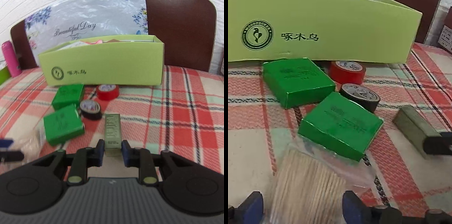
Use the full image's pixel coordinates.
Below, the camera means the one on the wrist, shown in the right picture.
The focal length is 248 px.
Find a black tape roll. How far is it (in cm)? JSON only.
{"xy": [359, 95], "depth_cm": 25.9}
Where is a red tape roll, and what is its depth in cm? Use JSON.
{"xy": [346, 70], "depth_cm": 29.6}
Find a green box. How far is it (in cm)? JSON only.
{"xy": [341, 129], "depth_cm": 21.3}
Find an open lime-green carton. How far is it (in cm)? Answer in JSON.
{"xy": [306, 33], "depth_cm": 27.2}
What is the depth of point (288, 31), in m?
0.262
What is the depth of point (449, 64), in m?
0.436
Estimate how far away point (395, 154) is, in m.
0.233
